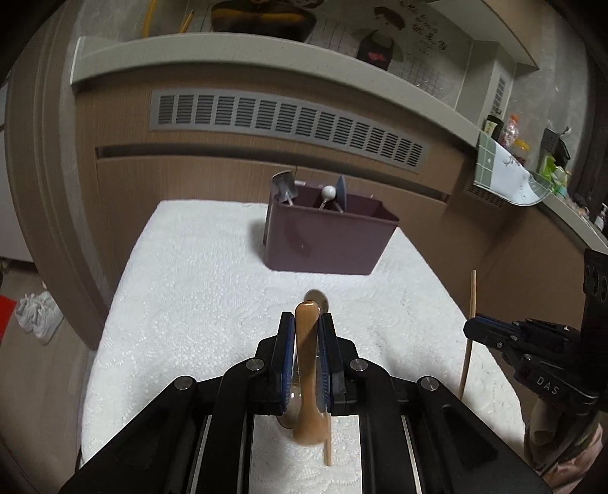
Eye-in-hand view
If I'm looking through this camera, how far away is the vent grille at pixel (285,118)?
36.5 cm or so.
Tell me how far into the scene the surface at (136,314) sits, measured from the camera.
Maybe 21.0 cm.
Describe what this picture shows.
A black gripper holds a brown-handled utensil over a white-covered table with a utensil container at the far end, while another gripper at the right holds a thin wooden stick.
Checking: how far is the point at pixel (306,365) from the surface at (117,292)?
About 25.9 cm.
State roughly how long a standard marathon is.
A standard marathon is about 42 kilometres long.
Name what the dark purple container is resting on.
The white-covered table
